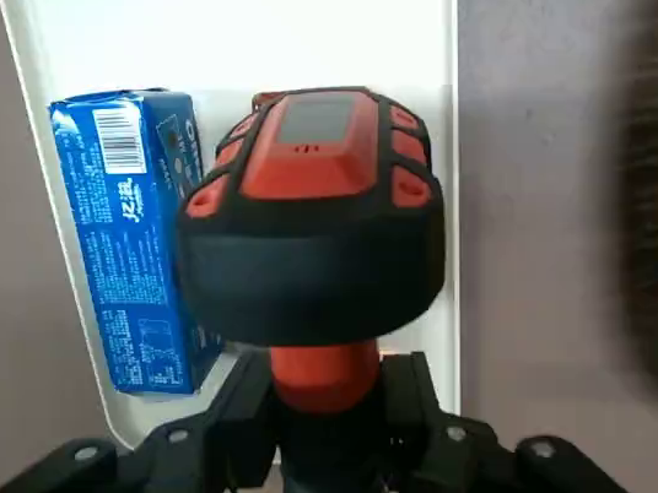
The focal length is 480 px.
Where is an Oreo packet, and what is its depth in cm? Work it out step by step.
Position in the image: (120, 240)
Edges: (117, 91), (170, 393)
Size in the image = √((170 − 117)² + (393 − 91)²) = 307 px
Physical size ≈ 17.5 cm
Depth = focal length × physical size ÷ size in the image = 480 × 17.5 ÷ 307 = 27.4 cm
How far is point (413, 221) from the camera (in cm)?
8.4
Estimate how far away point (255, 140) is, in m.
0.11
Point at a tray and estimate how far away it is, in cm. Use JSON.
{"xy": [248, 1], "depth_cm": 27.0}
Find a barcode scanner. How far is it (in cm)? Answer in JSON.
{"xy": [317, 222], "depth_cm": 8.2}
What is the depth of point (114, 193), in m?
0.25
